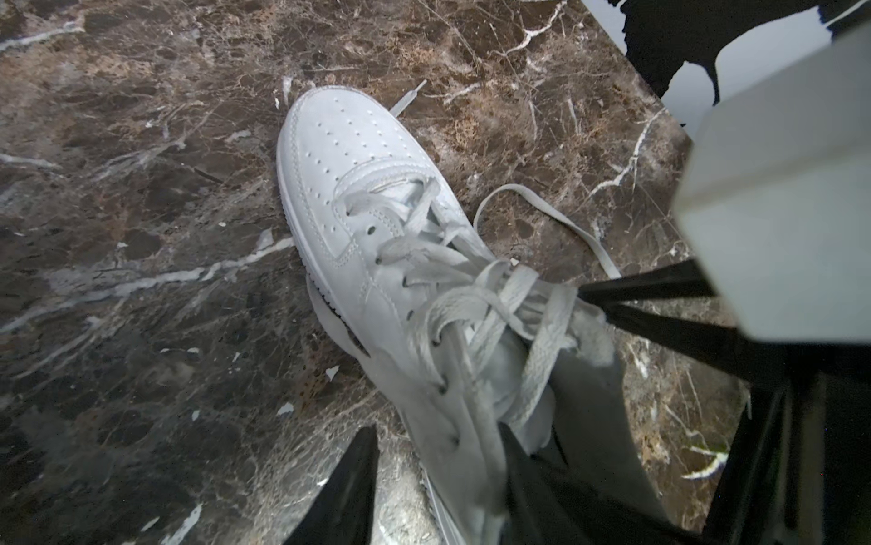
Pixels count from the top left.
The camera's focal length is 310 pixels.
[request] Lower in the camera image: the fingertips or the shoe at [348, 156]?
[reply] The fingertips
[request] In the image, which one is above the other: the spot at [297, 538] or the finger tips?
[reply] The finger tips
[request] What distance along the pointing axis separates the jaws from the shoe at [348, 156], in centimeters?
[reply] About 11.3 centimeters
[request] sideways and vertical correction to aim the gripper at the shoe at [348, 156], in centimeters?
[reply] 4.3 centimeters left, 6.2 centimeters up
